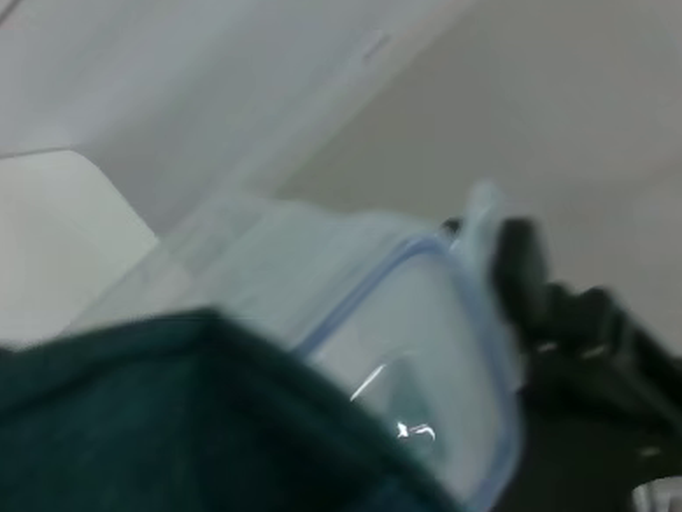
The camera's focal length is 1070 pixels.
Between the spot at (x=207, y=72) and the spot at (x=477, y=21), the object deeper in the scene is the spot at (x=477, y=21).
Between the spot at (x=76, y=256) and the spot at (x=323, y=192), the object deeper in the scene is the spot at (x=323, y=192).
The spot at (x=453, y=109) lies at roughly 5.1 ft from the camera.
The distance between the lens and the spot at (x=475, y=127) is 5.1 ft.
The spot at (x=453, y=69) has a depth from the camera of 5.0 ft.
